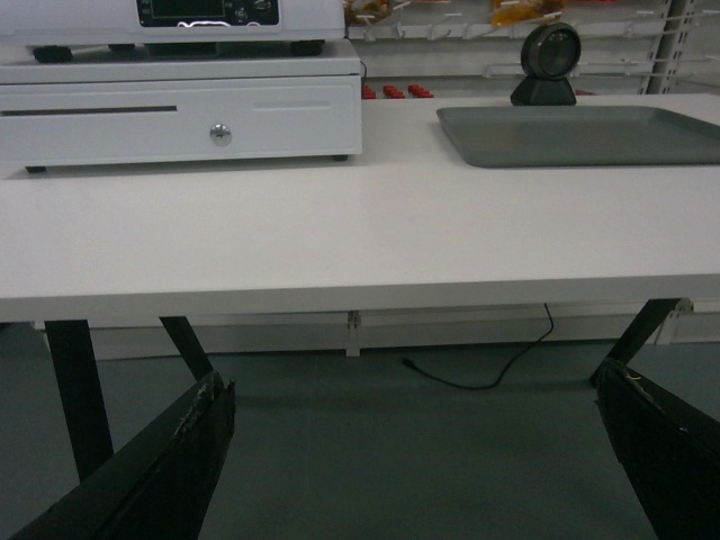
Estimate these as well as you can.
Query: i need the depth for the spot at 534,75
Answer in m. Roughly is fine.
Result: 0.77 m
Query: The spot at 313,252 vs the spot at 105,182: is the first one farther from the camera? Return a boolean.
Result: false
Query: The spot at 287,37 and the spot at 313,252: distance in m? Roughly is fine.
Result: 0.25 m
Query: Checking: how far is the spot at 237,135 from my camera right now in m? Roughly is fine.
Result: 0.49 m
